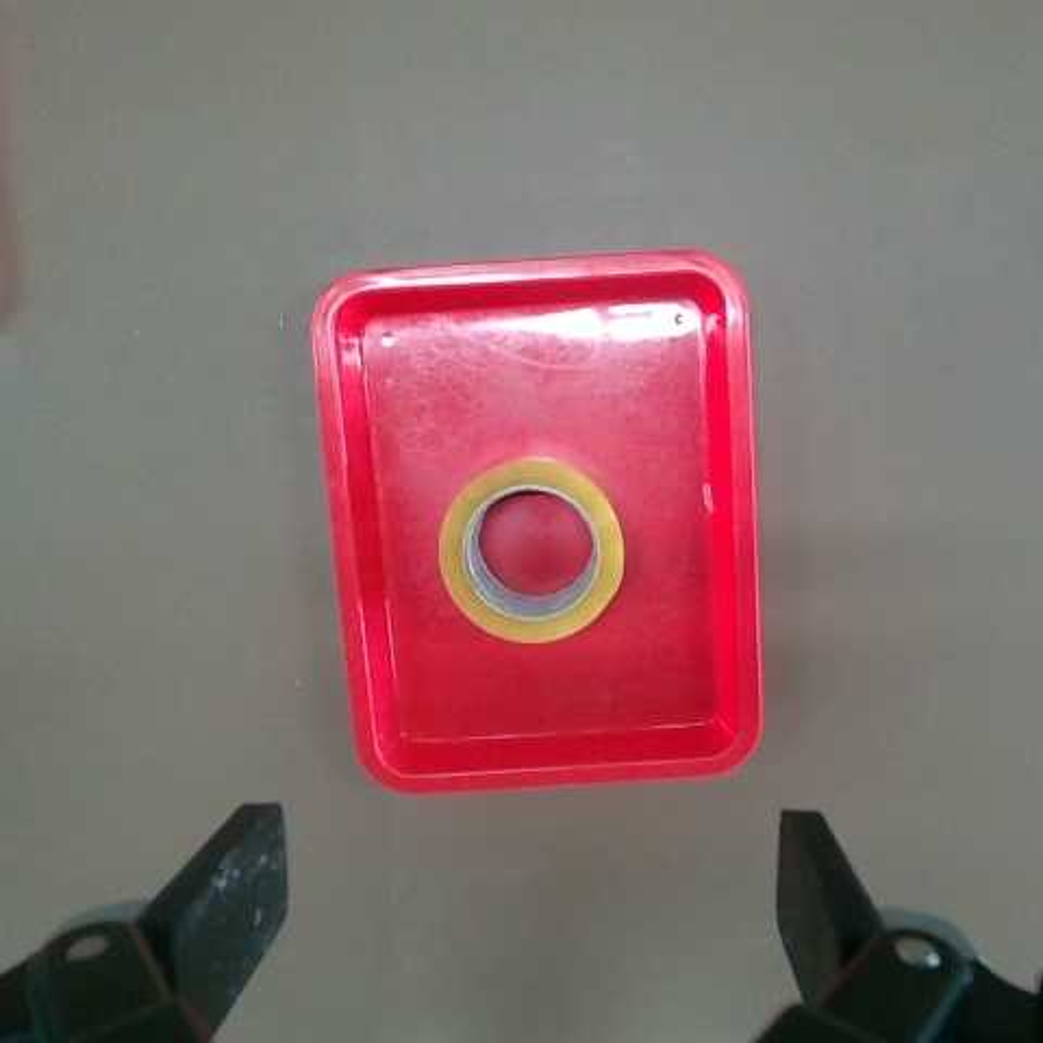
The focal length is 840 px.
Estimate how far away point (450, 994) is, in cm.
60.5
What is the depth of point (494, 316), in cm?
53.8
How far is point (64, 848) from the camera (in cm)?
58.7
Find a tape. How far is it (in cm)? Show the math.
Position in the image: (507, 613)
Edge pixels: (531, 459), (531, 642)
Apparent size = 642 - 459 = 183 px
Actual size: about 11.1 cm
Depth = focal length * actual size / apparent size = 840 * 11.1 / 183 = 51.0 cm
